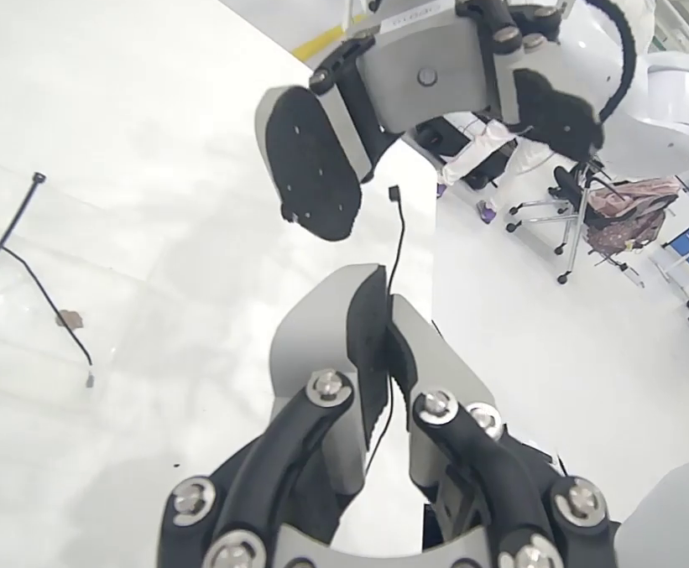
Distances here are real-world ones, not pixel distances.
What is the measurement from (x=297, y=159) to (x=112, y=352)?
0.15 metres

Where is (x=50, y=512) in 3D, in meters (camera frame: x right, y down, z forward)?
(-0.119, 0.092, 0.162)

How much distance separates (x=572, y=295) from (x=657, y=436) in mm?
1002

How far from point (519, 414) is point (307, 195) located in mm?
1743

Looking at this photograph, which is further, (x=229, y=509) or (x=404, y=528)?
(x=404, y=528)

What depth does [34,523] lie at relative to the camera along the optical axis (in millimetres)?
157

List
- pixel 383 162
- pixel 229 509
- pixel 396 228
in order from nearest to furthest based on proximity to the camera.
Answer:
1. pixel 229 509
2. pixel 396 228
3. pixel 383 162

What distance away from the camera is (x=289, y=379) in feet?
0.30

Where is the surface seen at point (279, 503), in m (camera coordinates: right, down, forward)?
(-0.011, 0.039, 0.069)

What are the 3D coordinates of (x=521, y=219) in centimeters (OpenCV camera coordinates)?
(130.1, -47.8, 285.9)

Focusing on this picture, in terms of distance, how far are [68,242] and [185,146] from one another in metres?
0.15

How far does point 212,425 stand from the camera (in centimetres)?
22.0

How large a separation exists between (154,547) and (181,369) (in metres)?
0.09

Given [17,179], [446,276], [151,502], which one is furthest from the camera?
[446,276]

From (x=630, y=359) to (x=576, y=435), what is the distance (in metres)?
1.13

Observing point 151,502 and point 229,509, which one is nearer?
point 229,509

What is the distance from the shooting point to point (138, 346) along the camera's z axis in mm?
228

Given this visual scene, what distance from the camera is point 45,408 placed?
18.6cm

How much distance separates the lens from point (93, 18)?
0.41m

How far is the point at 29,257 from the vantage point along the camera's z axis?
22.7cm

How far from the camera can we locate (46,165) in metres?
0.27

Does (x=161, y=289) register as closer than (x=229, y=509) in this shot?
No

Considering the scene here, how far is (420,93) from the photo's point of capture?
16.1 centimetres
